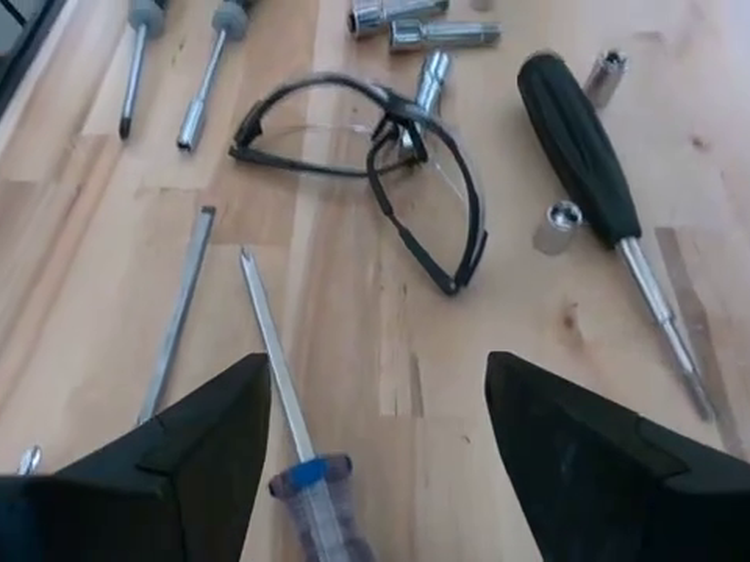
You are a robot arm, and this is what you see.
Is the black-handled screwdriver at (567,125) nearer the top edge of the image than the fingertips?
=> yes
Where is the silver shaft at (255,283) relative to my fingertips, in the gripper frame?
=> 4.6 cm left / 2.6 cm down / 12.3 cm forward
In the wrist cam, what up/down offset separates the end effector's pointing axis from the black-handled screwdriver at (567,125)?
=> 4.2 cm up
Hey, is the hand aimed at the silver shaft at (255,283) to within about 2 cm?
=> no
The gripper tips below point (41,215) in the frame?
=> yes
